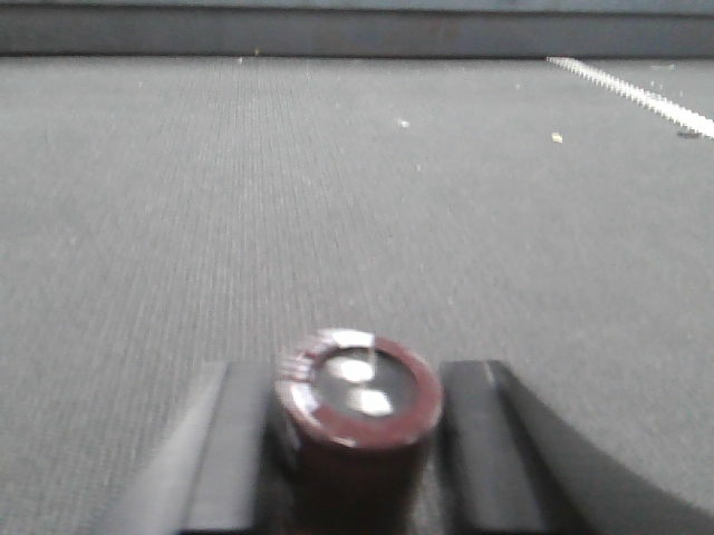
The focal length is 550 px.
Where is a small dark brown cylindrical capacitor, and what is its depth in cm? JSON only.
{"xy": [360, 400], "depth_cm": 9.2}
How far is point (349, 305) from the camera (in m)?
0.193
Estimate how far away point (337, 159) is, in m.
0.311
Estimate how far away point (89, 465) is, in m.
0.146
